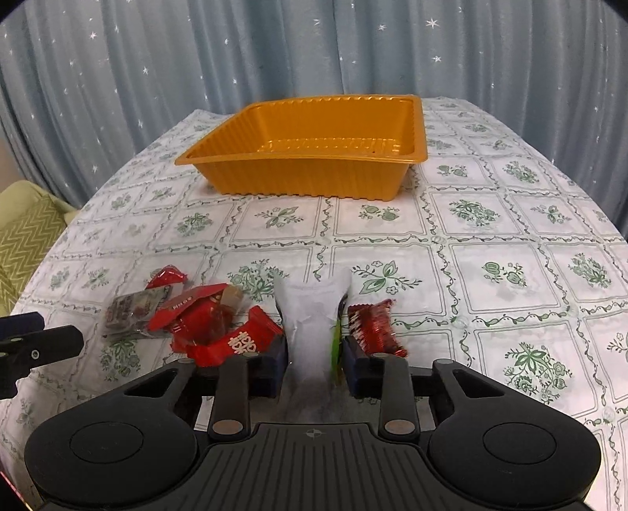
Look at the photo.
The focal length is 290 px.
depth from camera for the small red foil packet at (375, 328) 0.162 m
Is the separation between point (296, 336) and the camera under 0.3 m? yes
I want to know how far the floral-print tablecloth at (491, 275) is from the camera. 0.199 m
the depth at the white plastic snack pouch at (312, 315)? 0.137 m
Identify the one closer to the camera: point (240, 471) or the empty orange ribbed plastic tray at (314, 173). point (240, 471)
By what amount is point (405, 180) deeper than point (345, 239)? 0.059 m
